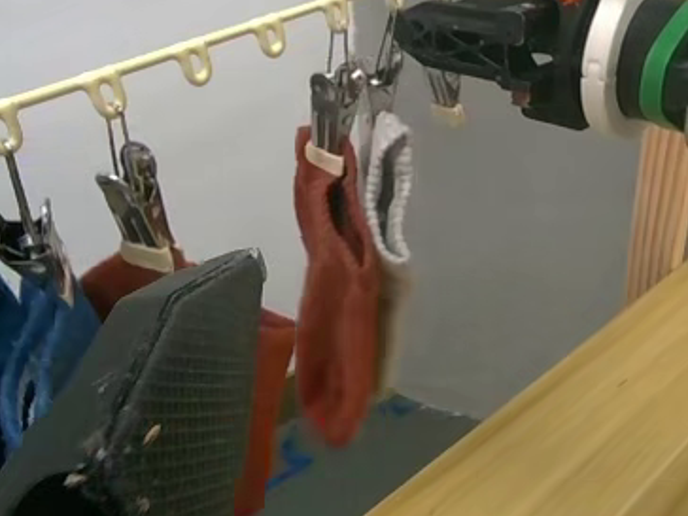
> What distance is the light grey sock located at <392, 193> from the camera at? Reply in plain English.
The light grey sock located at <392, 193> appears at a camera distance of 378 millimetres.
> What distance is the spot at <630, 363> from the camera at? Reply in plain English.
The spot at <630, 363> appears at a camera distance of 485 millimetres.
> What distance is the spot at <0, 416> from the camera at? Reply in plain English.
The spot at <0, 416> appears at a camera distance of 296 millimetres.
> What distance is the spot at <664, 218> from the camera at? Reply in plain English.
The spot at <664, 218> appears at a camera distance of 577 millimetres.
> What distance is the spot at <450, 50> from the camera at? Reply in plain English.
The spot at <450, 50> appears at a camera distance of 298 millimetres.
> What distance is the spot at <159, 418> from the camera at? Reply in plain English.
The spot at <159, 418> appears at a camera distance of 74 millimetres.
